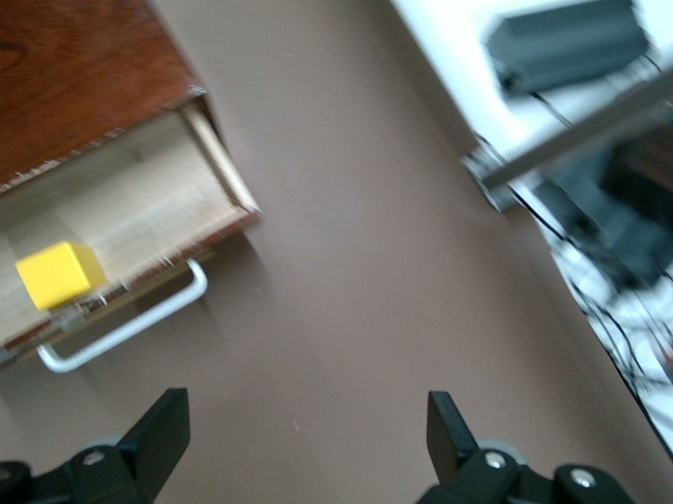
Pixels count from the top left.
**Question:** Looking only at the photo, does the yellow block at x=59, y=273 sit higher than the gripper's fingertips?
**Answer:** Yes.

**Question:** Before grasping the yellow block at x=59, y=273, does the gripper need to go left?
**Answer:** Yes.

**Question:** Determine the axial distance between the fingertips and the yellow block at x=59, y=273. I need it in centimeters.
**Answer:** 21.2 cm.

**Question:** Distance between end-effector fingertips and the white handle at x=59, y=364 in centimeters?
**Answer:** 33.2 cm.

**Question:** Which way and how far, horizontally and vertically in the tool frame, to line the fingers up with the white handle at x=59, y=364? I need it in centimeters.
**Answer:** Left by 24.9 cm, then down by 6.9 cm.

